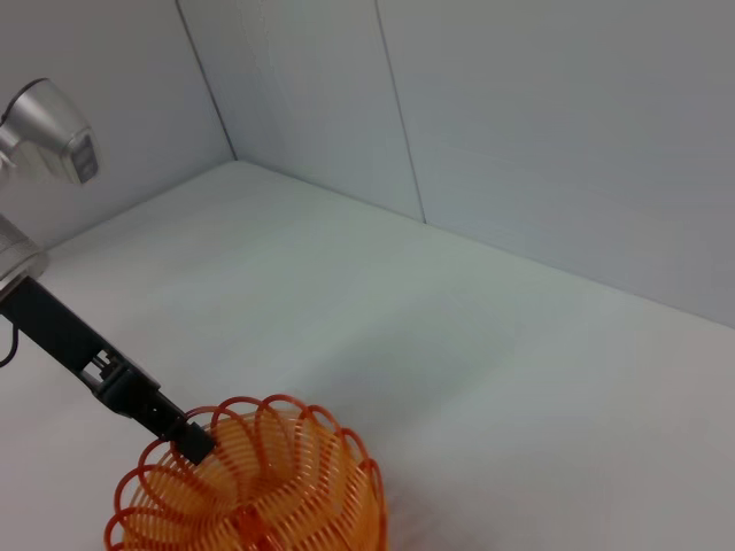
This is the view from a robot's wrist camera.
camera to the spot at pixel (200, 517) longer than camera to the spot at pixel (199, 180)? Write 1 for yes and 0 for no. 0
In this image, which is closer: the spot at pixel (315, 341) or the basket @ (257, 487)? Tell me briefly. the basket @ (257, 487)
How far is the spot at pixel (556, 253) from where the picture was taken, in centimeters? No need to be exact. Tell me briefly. That's 54 cm.
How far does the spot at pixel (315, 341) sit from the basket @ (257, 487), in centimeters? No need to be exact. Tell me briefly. Estimated: 15 cm.
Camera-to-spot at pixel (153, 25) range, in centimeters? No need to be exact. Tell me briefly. About 84 cm.
